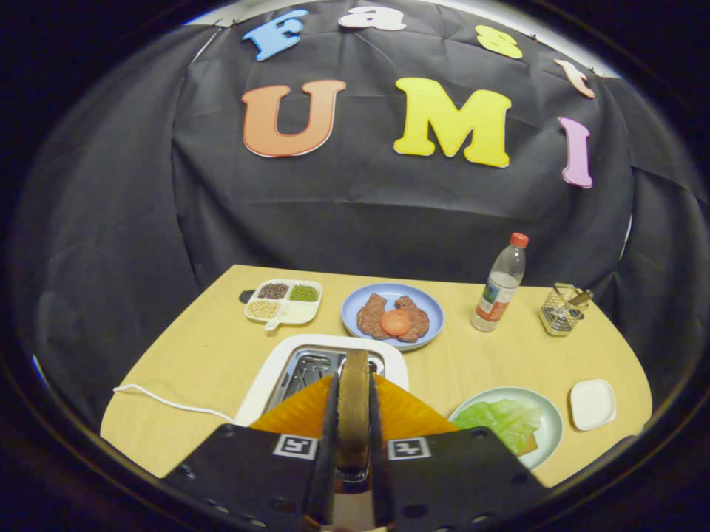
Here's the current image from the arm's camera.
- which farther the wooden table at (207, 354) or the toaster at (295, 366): the wooden table
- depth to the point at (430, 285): 61.0 centimeters
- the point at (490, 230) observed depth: 65.4 centimeters
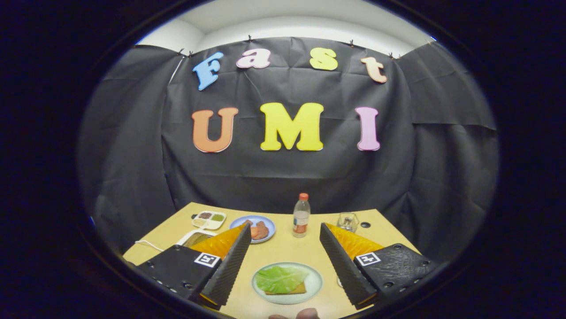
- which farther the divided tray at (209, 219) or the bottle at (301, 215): the divided tray
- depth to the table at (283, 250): 43.9 centimeters
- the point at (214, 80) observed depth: 70.9 centimeters
